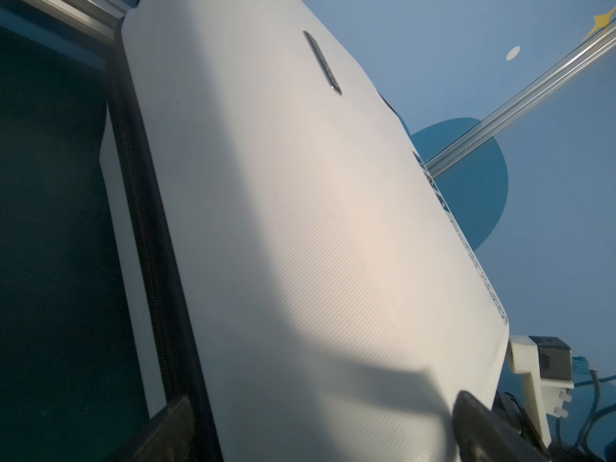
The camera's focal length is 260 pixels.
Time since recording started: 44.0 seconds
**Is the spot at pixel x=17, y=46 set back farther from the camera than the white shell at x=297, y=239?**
Yes

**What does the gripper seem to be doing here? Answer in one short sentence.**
It seems to be reaching for or handling a large white item with a textured surface.

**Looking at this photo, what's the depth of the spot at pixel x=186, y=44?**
The depth of the spot at pixel x=186, y=44 is 13.4 centimetres.

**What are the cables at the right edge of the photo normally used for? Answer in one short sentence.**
Cables are normally used to carry power or signals between devices.

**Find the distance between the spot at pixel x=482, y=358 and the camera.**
From where the picture was taken, the spot at pixel x=482, y=358 is about 14.2 centimetres away.

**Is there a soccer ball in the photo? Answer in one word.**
No

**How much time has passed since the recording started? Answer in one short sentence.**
44.0 seconds have passed since the recording started.

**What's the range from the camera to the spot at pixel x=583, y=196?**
The spot at pixel x=583, y=196 appears at a camera distance of 54.6 centimetres.

